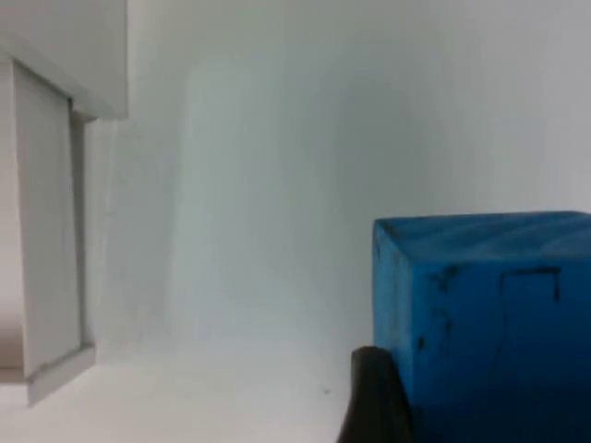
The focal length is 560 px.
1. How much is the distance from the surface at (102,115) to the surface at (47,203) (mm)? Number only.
76
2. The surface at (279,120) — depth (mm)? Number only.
342
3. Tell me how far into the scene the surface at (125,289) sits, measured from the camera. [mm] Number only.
337
